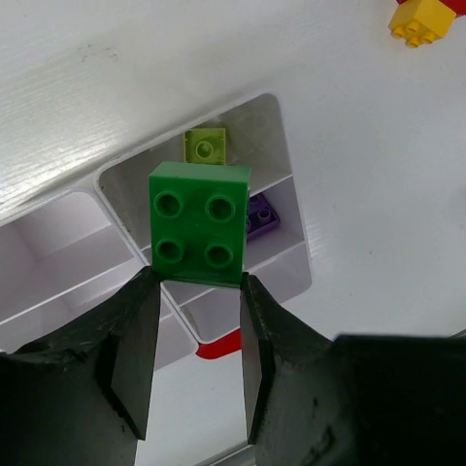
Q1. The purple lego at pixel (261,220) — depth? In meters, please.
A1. 0.276 m

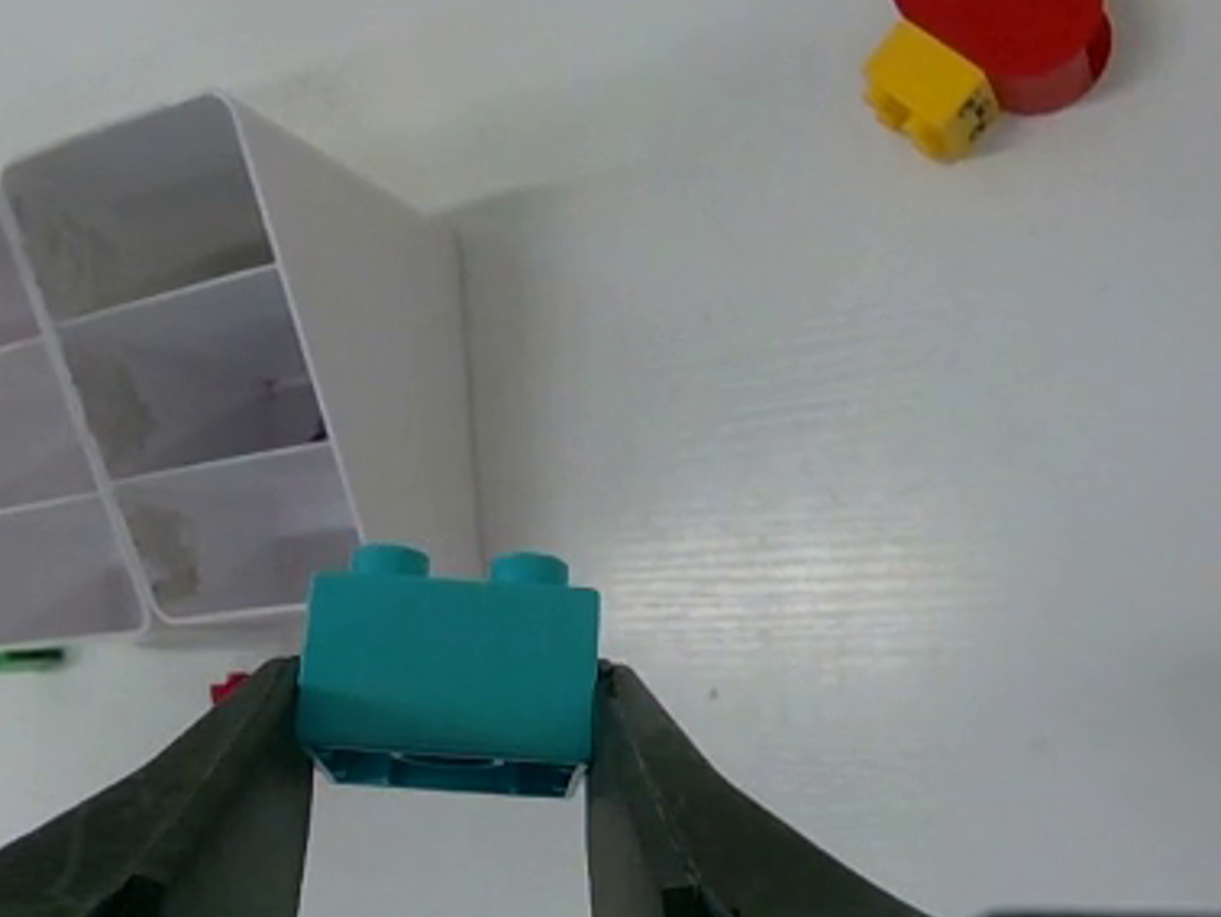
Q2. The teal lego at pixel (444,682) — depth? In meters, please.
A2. 0.134 m

